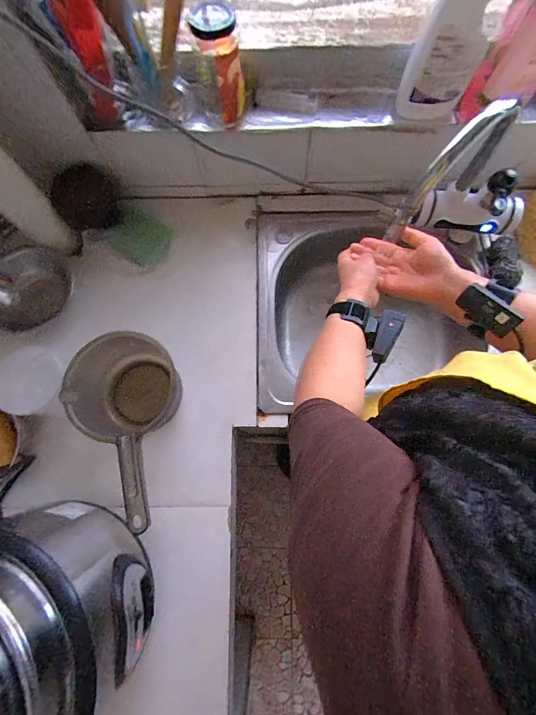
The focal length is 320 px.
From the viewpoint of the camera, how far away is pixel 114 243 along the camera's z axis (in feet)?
2.059

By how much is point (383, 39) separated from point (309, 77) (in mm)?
130

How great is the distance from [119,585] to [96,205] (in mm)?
611

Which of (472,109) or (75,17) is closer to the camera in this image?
(75,17)

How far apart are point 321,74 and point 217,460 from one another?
671 mm

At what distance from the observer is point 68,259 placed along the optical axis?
61.5 centimetres

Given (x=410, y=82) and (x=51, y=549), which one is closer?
(x=51, y=549)

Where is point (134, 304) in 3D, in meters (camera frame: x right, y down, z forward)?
(-0.268, -0.107, 0.649)

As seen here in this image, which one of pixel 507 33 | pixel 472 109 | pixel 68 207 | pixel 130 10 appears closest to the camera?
pixel 130 10

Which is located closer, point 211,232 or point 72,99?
point 72,99

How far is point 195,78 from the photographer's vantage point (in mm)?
470

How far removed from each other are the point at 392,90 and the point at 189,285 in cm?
48.5

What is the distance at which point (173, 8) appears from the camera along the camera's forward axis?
0.399 meters

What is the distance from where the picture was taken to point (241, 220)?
65.8cm

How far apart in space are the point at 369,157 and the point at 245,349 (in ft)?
1.388

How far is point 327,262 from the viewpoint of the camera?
0.718 metres

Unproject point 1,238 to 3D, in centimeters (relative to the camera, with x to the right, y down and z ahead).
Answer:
(-47.5, -21.1, 57.6)

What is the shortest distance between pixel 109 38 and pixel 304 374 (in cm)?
53.8

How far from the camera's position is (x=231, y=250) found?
0.651m

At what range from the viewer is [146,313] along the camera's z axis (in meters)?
0.655

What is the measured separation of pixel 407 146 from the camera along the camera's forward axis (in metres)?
0.557

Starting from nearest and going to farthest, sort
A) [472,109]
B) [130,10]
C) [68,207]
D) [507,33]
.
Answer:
[130,10]
[507,33]
[472,109]
[68,207]

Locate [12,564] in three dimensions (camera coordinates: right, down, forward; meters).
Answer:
(-0.254, 0.207, 0.322)
